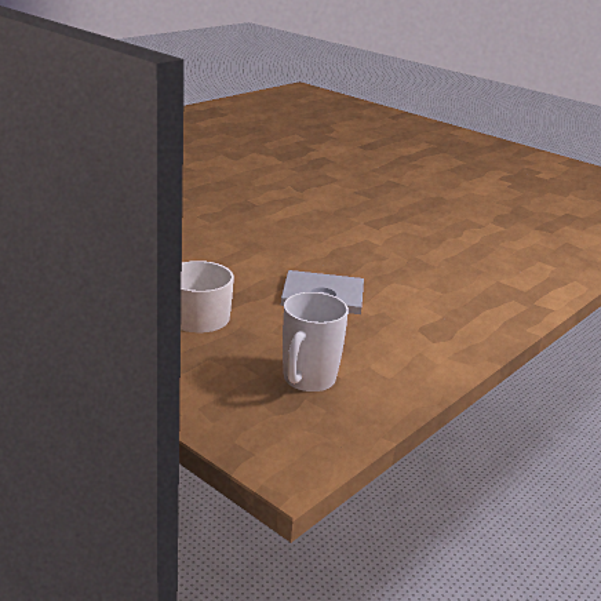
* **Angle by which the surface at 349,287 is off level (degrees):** 0
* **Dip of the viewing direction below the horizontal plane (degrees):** 28
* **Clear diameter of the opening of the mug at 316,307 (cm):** 7
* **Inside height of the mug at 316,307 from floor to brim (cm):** 9
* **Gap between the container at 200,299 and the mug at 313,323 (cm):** 11
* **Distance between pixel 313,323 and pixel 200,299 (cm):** 18
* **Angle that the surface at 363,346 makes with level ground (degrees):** 0
